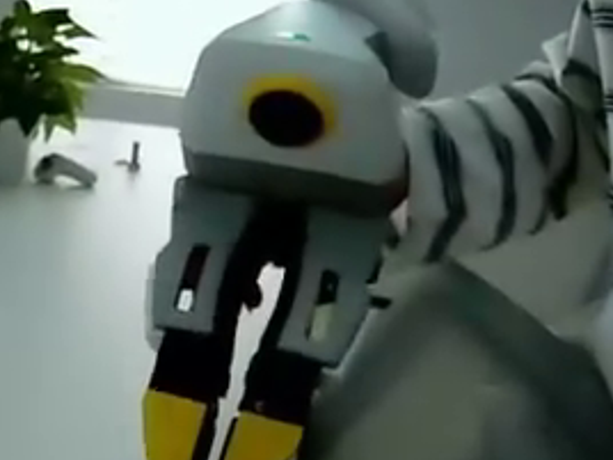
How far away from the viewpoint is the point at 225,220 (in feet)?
0.569

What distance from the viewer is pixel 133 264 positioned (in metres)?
0.540

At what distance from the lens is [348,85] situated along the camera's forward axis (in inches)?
5.46

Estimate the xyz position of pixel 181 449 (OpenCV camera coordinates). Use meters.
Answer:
(-0.036, 0.065, 0.130)

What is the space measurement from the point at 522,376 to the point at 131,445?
24.1 cm

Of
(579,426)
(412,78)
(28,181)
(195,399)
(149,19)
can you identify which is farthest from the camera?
(149,19)

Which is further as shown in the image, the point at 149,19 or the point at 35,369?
the point at 149,19

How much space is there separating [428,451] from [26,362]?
0.300 metres

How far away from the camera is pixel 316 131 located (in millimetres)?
146

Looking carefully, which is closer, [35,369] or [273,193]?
[273,193]

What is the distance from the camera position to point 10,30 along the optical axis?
0.728 m

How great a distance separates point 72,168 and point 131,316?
1.699 feet

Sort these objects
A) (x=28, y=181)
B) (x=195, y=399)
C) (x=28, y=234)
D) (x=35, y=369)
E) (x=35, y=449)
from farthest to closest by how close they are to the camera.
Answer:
1. (x=28, y=181)
2. (x=28, y=234)
3. (x=35, y=369)
4. (x=35, y=449)
5. (x=195, y=399)

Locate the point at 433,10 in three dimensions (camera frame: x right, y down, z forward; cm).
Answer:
(69.5, -113.0, 226.0)

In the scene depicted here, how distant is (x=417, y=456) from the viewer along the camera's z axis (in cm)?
27.8

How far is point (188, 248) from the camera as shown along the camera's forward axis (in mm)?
167

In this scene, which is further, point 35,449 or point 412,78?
point 35,449

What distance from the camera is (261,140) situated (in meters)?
0.151

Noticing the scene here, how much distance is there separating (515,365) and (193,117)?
209 mm

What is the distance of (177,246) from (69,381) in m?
0.217

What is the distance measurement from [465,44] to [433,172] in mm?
2367

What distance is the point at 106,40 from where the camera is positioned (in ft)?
7.537

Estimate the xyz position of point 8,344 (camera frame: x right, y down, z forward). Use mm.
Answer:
(-240, 87, 330)
